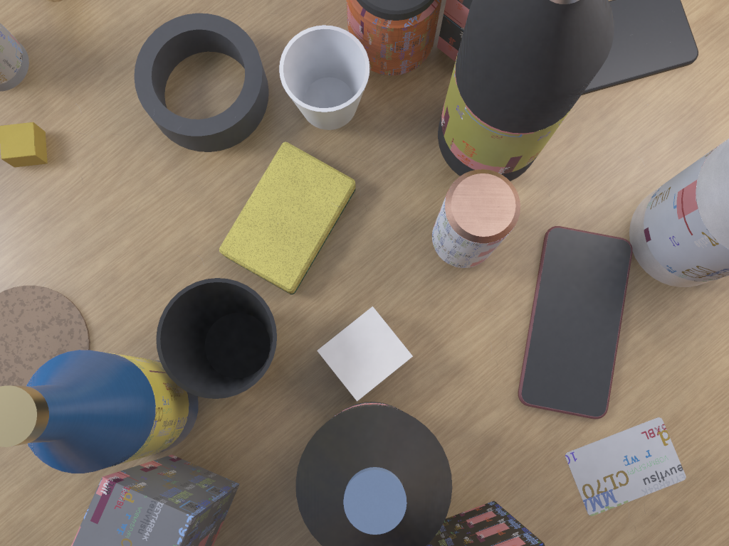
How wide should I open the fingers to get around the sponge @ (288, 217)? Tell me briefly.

Around 0.072m, I'd say.

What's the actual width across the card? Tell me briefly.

roughly 0.054m

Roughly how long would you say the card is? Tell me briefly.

About 0.086m, I think.

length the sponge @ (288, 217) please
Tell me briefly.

It's about 0.107m long.

